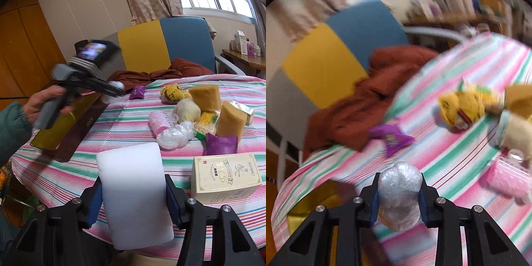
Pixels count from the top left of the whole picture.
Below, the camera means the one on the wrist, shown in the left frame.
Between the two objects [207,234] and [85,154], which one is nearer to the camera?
[207,234]

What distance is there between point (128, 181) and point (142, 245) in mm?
71

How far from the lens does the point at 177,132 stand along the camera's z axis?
0.698 feet

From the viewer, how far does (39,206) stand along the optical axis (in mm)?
58

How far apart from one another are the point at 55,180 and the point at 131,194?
0.880 ft

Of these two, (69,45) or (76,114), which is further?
(69,45)

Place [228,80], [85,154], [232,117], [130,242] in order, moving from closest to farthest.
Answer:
[130,242] → [232,117] → [85,154] → [228,80]

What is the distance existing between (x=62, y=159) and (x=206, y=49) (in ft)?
3.616

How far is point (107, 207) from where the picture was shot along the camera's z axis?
0.096 meters

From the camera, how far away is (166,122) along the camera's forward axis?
24.6 cm

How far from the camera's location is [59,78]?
0.528 ft

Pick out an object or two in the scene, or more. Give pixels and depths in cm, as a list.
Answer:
- yellow-and-blue chair [165, 43]: 76.6 cm
- rust-red cloth [157, 75]: 45.3 cm
- yellow pouch [172, 93]: 31.4 cm
- small purple packet [137, 92]: 40.5 cm
- gold tray [54, 131]: 49.1 cm
- cream tea box [226, 178]: 10.8 cm

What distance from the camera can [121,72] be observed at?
1.635 ft

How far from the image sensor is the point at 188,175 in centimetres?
18.1

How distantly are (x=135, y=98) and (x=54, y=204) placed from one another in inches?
15.72

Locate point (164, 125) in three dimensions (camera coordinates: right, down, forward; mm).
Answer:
(62, -15, 239)

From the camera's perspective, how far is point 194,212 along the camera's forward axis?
0.194 ft

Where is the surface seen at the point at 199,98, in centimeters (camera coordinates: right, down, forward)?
(14.6, -7.9, 24.4)
